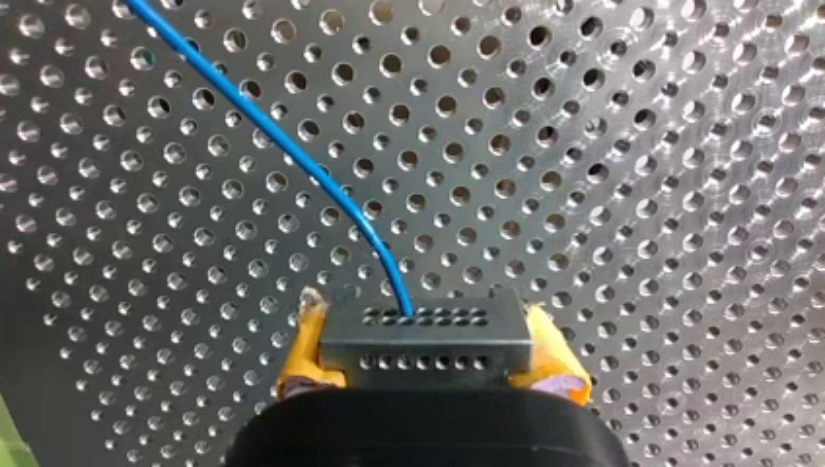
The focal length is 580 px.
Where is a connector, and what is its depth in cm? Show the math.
Position in the image: (425, 323)
Endpoints: (320, 348), (527, 336)
Size in the image = sqrt((527 - 320)^2 + (348 - 336)^2) = 207 px
True size: about 4.3 cm
Distance from the camera = focal length * true size / size in the image = 580 * 4.3 / 207 = 12.0 cm
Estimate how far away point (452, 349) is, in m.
0.118
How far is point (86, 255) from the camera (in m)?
0.280
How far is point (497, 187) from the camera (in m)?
0.262
